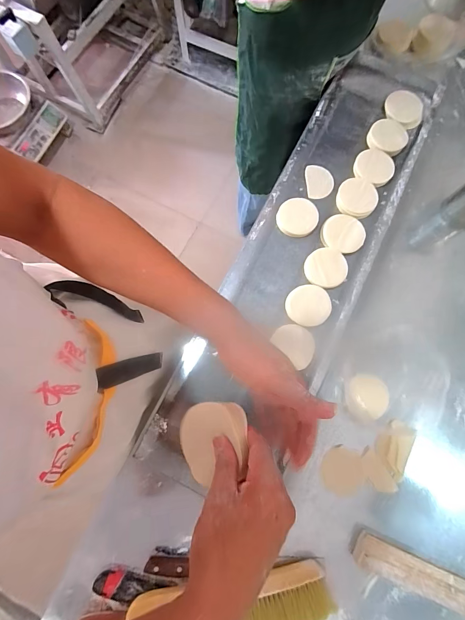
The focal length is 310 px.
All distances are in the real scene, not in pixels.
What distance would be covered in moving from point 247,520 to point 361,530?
0.48m

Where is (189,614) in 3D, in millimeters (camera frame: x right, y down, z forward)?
(-31, 220, 224)

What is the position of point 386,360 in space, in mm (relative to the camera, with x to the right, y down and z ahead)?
(315, 102, 623)

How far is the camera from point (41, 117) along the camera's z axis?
1570 mm

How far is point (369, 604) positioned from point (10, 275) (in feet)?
2.58

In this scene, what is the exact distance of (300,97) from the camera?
0.79 metres

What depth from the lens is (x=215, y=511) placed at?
26.9 centimetres

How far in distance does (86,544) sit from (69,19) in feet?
8.04

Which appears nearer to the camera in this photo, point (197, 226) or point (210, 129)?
point (197, 226)

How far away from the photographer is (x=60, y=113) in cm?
162.3

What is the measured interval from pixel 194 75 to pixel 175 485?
7.046 feet

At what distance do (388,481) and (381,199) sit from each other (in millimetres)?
593

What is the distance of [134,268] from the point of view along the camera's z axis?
0.33 m

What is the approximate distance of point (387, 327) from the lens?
62.9 centimetres

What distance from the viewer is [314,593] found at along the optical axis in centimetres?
55.1

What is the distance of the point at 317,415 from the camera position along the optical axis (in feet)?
0.98

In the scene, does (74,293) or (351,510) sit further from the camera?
(351,510)

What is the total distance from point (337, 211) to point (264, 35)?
0.42 m

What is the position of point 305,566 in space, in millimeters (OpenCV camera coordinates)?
(134, 470, 566)

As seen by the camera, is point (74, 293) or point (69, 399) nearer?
point (69, 399)

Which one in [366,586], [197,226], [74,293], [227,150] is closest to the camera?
[74,293]

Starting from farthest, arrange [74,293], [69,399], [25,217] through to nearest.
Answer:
1. [74,293]
2. [69,399]
3. [25,217]

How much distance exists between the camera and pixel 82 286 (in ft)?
1.59
